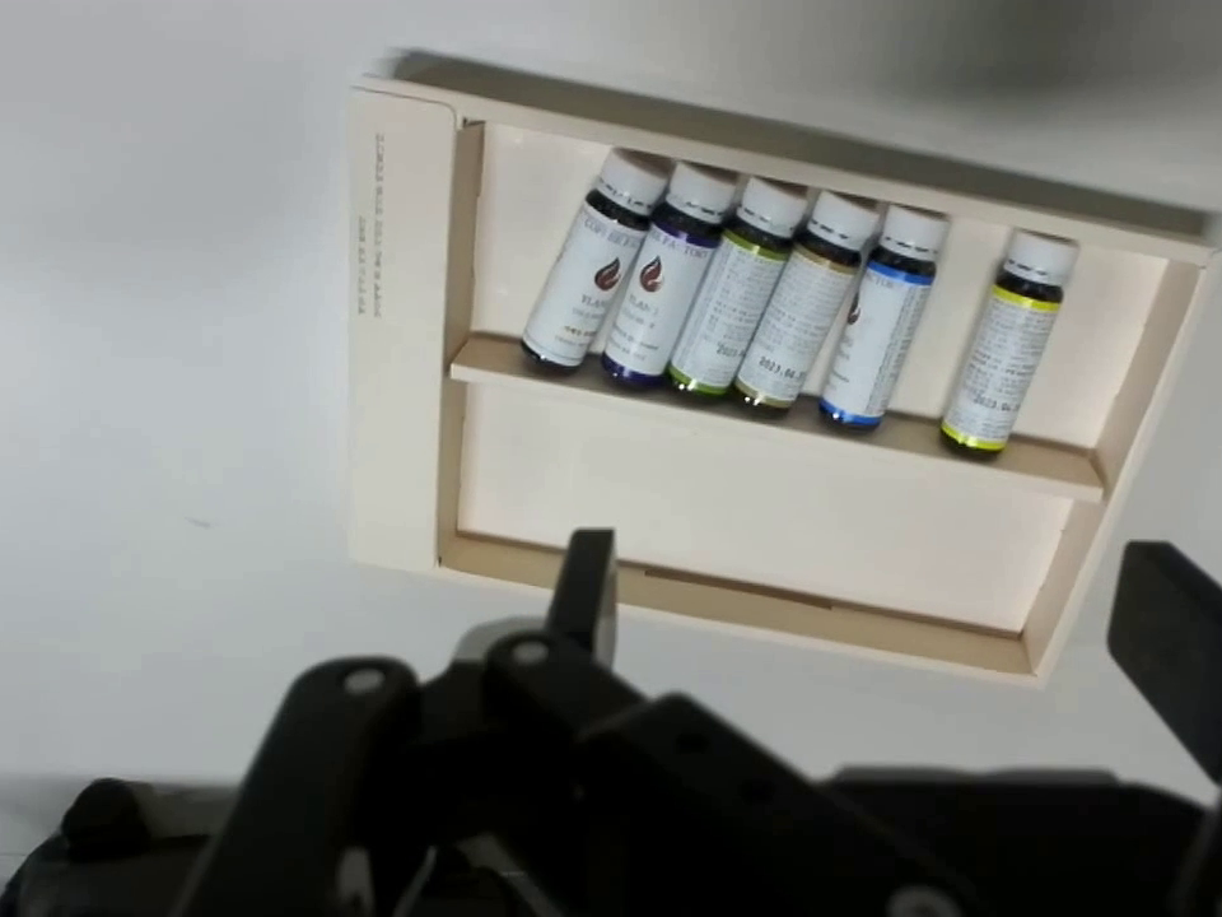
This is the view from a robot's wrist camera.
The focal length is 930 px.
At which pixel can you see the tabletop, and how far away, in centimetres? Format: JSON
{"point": [131, 319], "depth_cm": 36.1}
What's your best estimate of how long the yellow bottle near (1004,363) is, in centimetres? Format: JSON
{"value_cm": 7.9}
